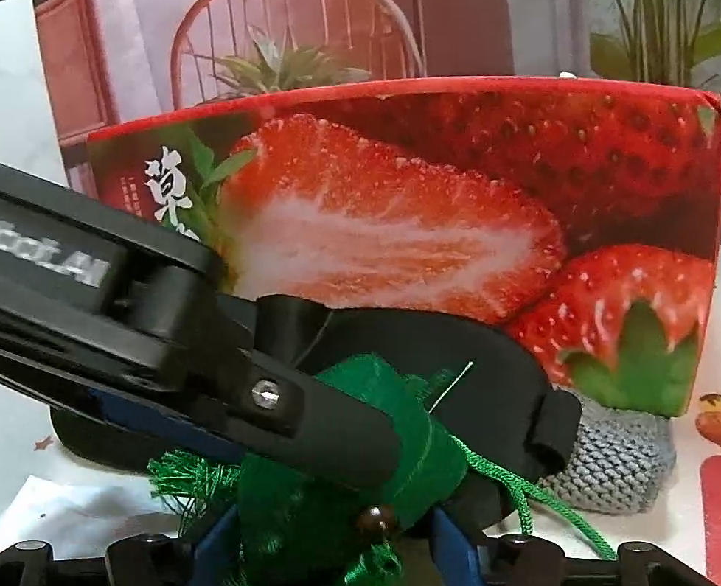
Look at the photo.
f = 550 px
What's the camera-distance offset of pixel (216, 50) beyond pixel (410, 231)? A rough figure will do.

579 mm

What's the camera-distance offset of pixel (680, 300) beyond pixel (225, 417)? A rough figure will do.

93 mm

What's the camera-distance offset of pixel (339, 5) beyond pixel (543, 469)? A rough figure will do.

532 mm

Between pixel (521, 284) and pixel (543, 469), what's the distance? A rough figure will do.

79 mm

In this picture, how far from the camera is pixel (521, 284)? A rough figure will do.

227 mm

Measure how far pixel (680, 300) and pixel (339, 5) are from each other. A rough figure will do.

682 mm

